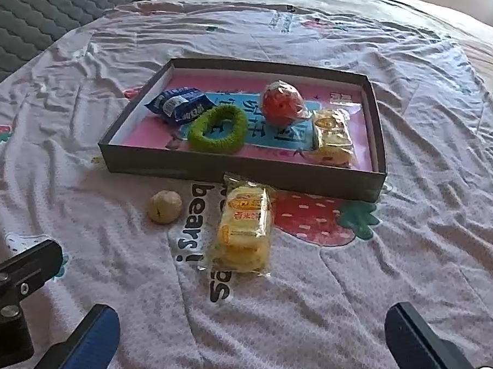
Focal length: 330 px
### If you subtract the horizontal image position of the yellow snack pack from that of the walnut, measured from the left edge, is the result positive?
No.

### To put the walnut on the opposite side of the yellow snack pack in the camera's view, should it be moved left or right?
Right.

